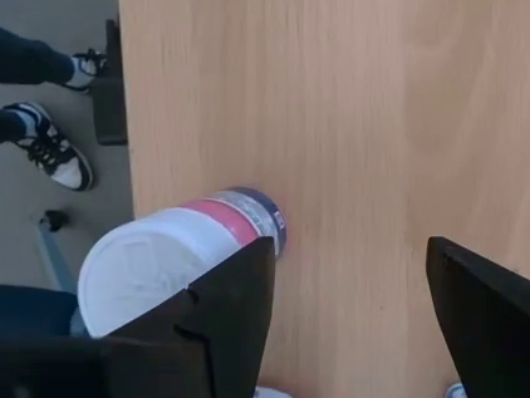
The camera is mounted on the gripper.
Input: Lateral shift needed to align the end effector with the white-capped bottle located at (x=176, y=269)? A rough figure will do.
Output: Should be 4 centimeters left.
